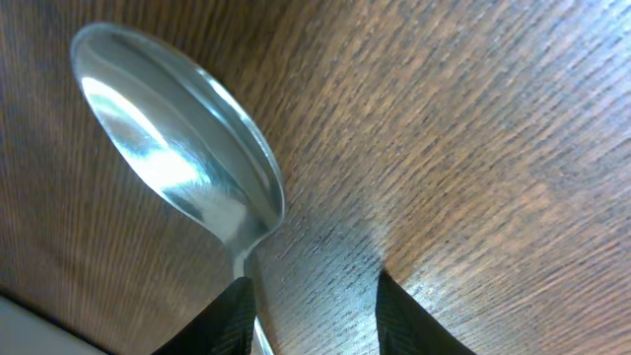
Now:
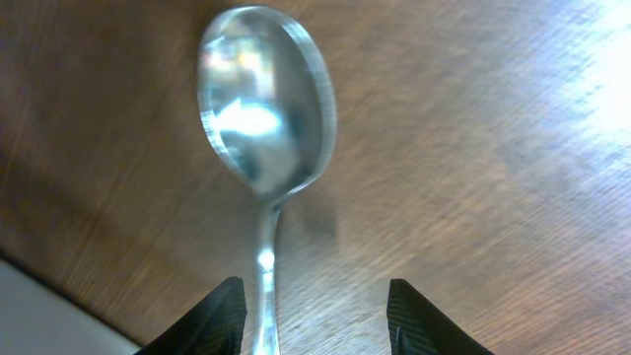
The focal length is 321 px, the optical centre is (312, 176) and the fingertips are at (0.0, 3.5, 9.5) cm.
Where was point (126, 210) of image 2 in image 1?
[104, 260]
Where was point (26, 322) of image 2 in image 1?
out of view
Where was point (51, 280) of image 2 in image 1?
[54, 316]
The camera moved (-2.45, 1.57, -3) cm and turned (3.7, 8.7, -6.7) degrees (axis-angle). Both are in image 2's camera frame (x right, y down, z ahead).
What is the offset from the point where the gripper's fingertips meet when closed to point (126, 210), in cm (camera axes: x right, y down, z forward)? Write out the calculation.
Match in image 1: (104, 260)
Lens distortion: small
With the camera's turn undone = (104, 260) rotated by (-3.7, -8.7, 6.7) degrees = (10, 263)
Parallax in x = 10 - 126 = -116 px
Pixels from centre = 10 - 312 = -302 px
Depth = (focal length * move right - pixels from centre * move ahead) / parallax = (321 * (-2.45) - (-302) * (-3)) / (-116) = (-786.45 - 906) / (-116) = -1692.45 / (-116) = 14.6 cm
Right of the camera = (x - centre x) * depth / focal length = (126 - 312) * 14.6 / 321 = -8.5 cm
Down from the camera = (y - centre y) * depth / focal length = (210 - 176) * 14.6 / 321 = 1.5 cm
Offset = (right, down, depth) - fingertips = (-8.5, 1.5, 14.6) - (0.0, 3.5, 9.5) = (-8.5, -2.0, 5.1) cm
If I closed now, would that point be between the fingertips? no
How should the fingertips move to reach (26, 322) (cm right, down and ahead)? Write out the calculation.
Match in image 1: out of view, so can't triangulate
Depth by eye ~ 18.1 cm
Right of the camera ~ -16.3 cm
Down from the camera ~ 8.4 cm
Offset = (right, down, depth) - fingertips = (-16.3, 8.4, 18.1) - (0.0, 3.5, 9.5) = (-16.3, 4.9, 8.6) cm
If I closed now, would that point be between the fingertips? no
